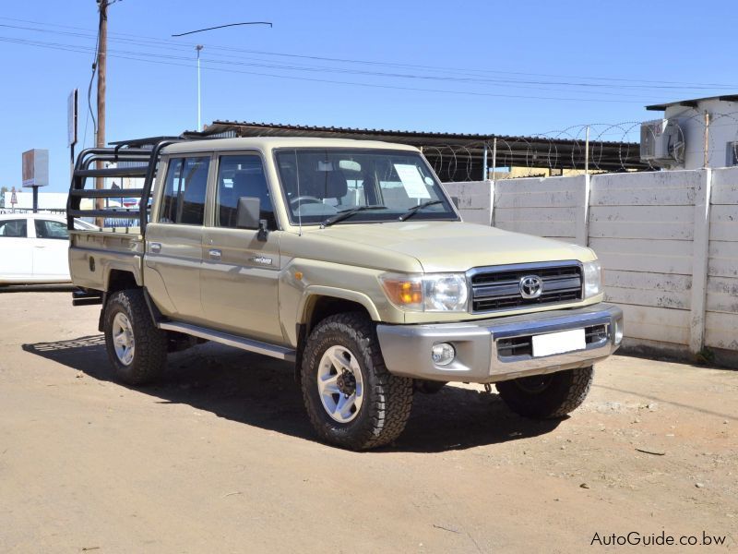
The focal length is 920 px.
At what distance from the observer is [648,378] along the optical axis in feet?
27.0

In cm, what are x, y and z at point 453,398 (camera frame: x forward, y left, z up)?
(747, -69, -99)

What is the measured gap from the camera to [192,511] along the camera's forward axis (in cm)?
447

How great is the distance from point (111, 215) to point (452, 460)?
14.3 feet

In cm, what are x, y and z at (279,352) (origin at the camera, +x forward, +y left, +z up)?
(635, 62, -52)

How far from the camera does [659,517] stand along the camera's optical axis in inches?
176

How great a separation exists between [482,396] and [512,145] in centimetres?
1740

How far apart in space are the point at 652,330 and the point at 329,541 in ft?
19.9

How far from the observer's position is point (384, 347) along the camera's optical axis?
212 inches

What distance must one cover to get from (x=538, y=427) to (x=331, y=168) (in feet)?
7.78

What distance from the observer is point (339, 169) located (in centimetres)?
673

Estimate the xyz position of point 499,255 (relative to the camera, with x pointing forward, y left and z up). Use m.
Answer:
(5.58, -0.79, 0.13)

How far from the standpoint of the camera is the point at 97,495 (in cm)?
472

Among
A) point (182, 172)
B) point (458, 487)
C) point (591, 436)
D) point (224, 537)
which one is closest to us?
point (224, 537)

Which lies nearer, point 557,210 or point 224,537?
point 224,537

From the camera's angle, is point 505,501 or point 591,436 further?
point 591,436

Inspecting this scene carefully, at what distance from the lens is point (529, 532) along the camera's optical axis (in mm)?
4246

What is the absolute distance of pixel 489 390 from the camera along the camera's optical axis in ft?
21.3

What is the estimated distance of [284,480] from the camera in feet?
16.4

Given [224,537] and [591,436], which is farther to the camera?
[591,436]

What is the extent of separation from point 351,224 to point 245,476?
2033 millimetres

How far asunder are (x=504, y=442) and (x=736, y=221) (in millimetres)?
3830

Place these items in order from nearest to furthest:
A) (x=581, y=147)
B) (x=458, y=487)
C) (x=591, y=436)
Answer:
1. (x=458, y=487)
2. (x=591, y=436)
3. (x=581, y=147)
